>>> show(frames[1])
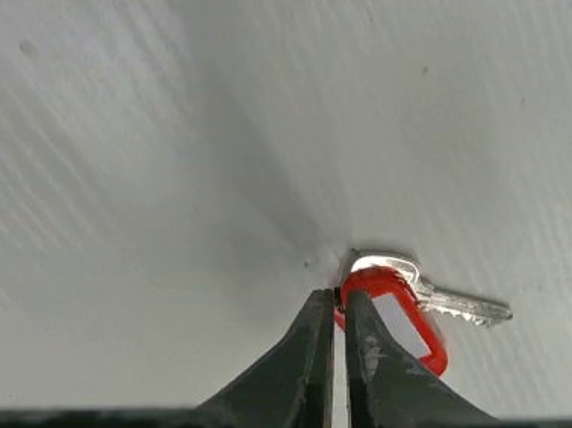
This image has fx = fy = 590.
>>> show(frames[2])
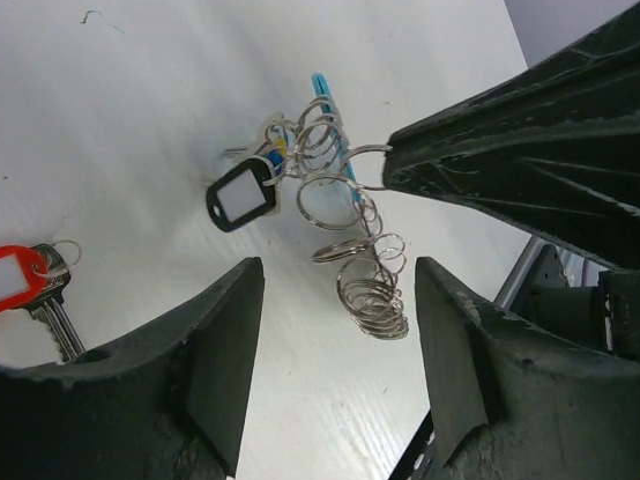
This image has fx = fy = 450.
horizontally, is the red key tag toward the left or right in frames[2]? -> left
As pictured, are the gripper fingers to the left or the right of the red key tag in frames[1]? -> left
